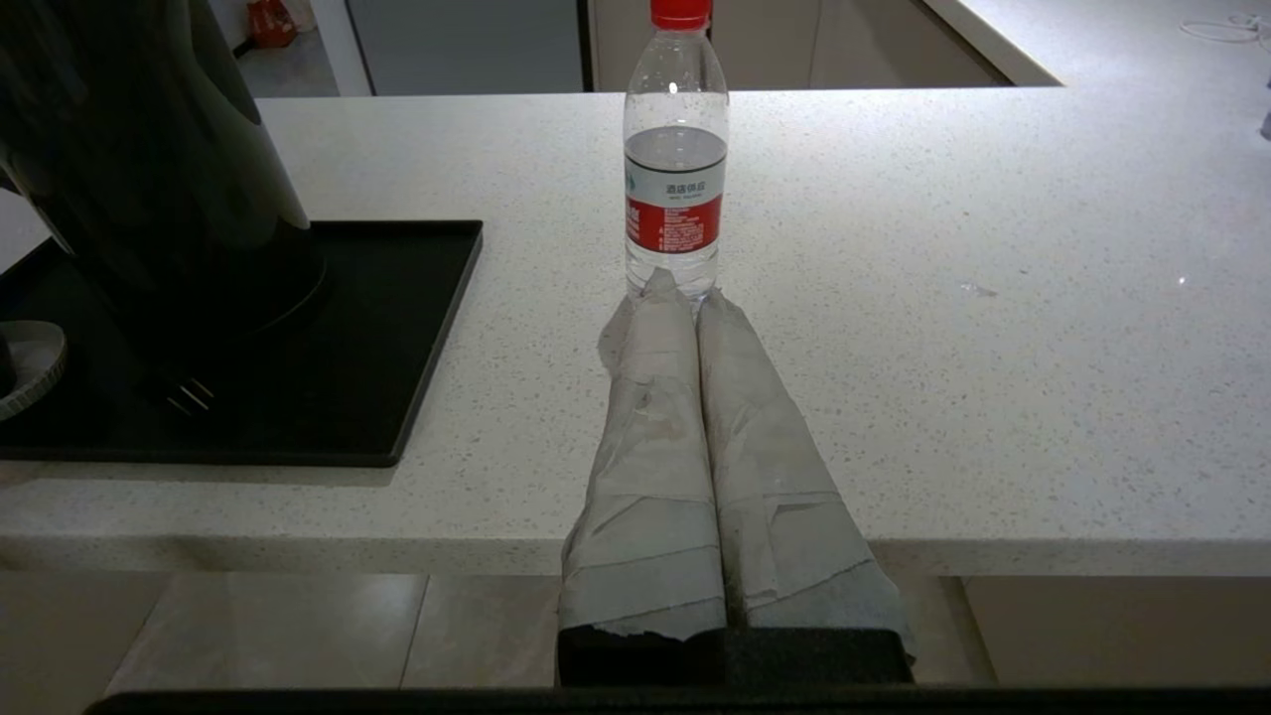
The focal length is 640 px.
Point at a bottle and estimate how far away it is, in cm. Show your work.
Position in the image: (677, 92)
Opposite edges: (625, 147), (726, 150)
Apparent size = √((726 − 625)² + (150 − 147)²) = 101 px
Real size ≈ 5.9 cm
Depth = focal length × real size ÷ apparent size = 640 × 5.9 ÷ 101 = 37.4 cm
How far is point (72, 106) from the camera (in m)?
0.31
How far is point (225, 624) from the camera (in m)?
1.08
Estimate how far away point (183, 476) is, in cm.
35.5
